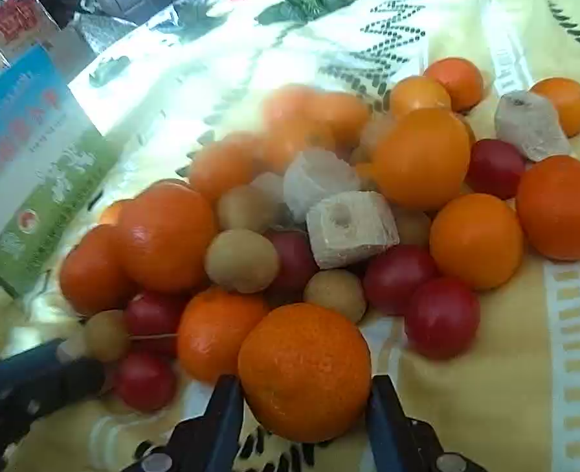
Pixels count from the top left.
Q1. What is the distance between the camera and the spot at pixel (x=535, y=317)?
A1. The depth is 4.4 in.

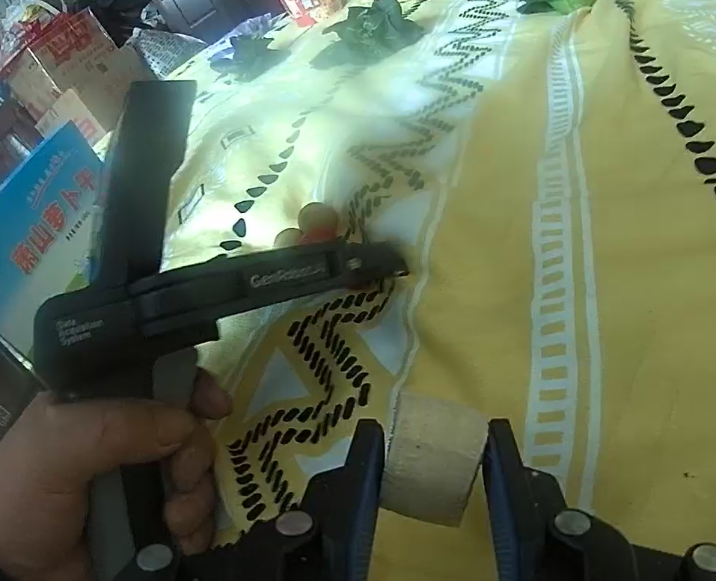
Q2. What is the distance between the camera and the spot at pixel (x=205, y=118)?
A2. The depth is 24.0 in.

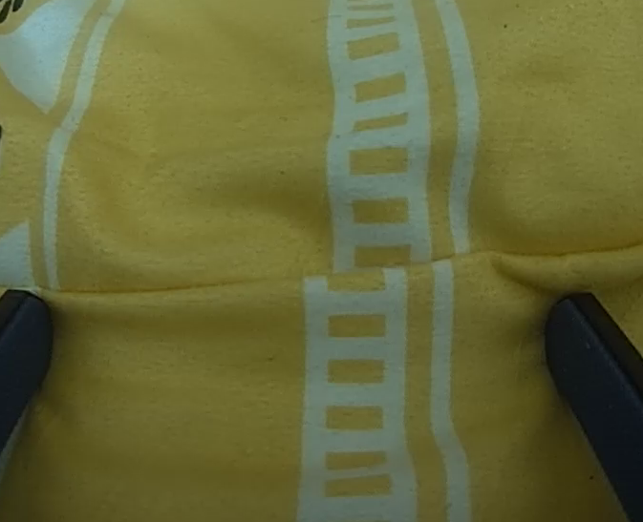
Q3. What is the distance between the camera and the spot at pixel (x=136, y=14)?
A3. The depth is 4.9 in.

